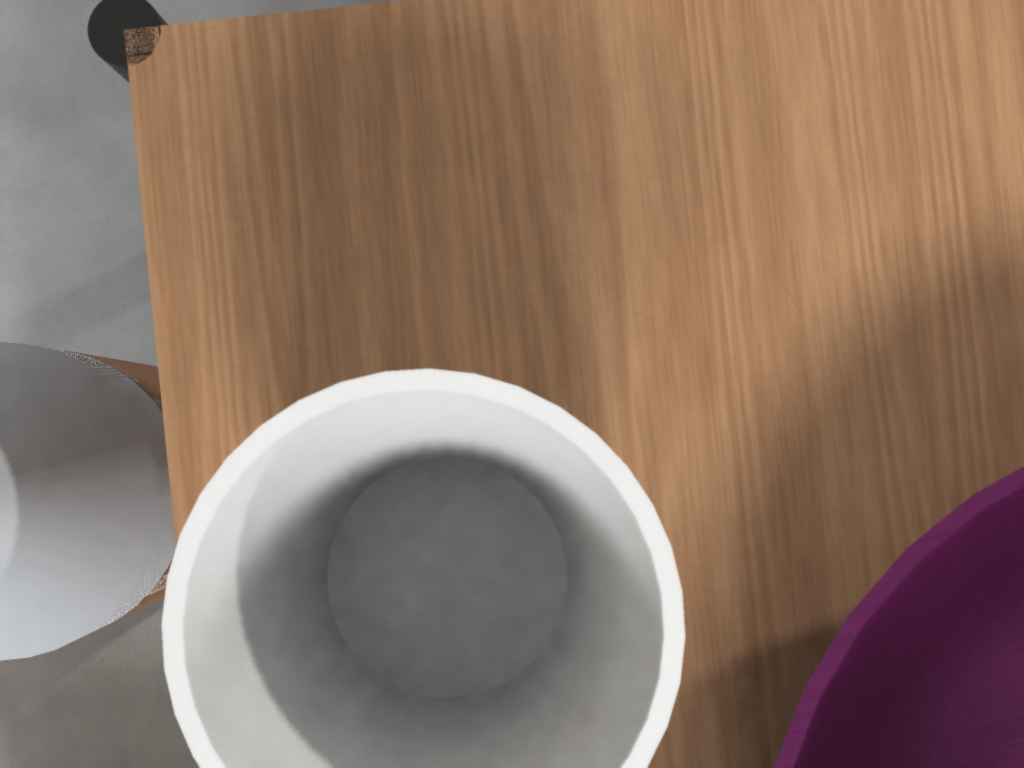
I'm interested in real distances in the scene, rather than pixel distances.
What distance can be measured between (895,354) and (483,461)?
0.084 metres

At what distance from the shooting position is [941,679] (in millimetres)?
325

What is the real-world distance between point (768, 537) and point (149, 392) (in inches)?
7.34

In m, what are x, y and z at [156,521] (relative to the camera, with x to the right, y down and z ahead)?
(-0.085, 0.033, 0.407)

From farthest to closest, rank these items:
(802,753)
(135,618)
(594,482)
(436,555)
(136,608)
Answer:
(135,618)
(136,608)
(436,555)
(802,753)
(594,482)

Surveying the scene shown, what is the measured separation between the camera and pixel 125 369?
1.496ft

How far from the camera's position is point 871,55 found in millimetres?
339

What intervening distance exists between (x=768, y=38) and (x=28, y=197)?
33.8cm

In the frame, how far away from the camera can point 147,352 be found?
59.4 centimetres

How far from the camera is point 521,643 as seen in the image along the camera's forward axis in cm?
33.2

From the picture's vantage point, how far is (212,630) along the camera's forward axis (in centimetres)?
25.9

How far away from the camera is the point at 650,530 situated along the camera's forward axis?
24.6cm

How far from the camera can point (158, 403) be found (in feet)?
1.466

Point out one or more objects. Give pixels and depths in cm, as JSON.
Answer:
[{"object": "cup", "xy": [423, 589], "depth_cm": 33.2}]

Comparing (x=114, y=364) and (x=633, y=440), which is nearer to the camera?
(x=633, y=440)

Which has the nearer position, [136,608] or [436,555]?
[436,555]

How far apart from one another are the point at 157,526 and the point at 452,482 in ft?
0.349

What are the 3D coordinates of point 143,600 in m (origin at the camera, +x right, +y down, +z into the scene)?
(-0.096, 0.057, 0.445)
